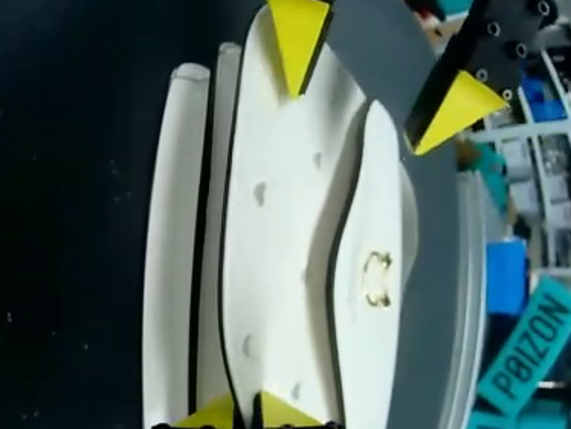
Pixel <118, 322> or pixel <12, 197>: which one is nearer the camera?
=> Should be pixel <12, 197>.
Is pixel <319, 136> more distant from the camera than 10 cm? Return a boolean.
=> true
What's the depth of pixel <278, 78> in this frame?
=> Pixel <278, 78> sits about 12.6 cm away.
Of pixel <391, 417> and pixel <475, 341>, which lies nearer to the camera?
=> pixel <391, 417>
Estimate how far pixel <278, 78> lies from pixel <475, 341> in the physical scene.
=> It's about 85.0 cm.
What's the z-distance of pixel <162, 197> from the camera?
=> 12.9 cm from the camera.
